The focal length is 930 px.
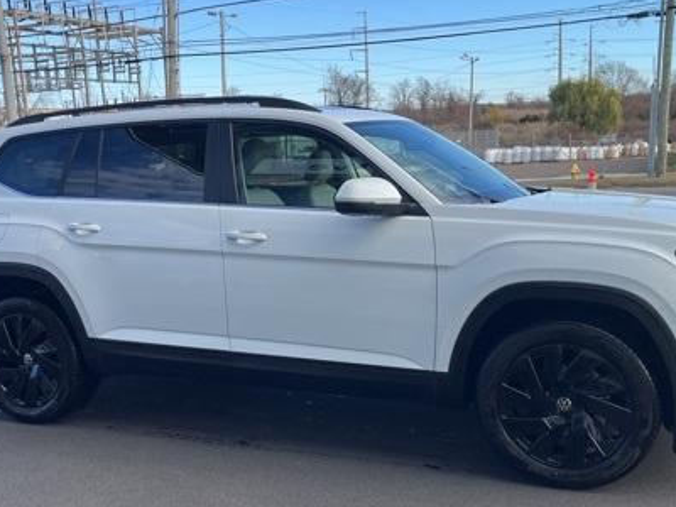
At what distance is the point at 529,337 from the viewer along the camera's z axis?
4374mm

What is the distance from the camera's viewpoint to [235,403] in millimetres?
6100

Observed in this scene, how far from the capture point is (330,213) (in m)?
4.74

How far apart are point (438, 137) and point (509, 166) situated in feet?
181

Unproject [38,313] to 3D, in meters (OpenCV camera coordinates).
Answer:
(-1.82, 0.36, 5.59)

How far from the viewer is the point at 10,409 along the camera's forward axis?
18.8ft

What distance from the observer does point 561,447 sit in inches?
174

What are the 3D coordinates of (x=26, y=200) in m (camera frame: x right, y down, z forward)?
(-1.89, -0.32, 5.62)

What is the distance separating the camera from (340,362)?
15.6 feet

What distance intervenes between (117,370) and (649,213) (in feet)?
10.2

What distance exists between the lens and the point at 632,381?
422 cm

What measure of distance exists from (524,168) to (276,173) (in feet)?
168

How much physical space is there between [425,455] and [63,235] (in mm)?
2450

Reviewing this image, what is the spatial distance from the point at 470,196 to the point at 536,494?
5.03ft

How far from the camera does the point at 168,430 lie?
5.58 metres

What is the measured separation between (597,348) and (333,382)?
1356mm

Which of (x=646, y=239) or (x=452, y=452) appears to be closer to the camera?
(x=646, y=239)

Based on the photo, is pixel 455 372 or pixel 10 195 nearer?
pixel 455 372

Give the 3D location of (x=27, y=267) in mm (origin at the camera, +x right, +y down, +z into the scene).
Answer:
(-1860, 86, 5534)

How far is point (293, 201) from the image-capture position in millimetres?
4911
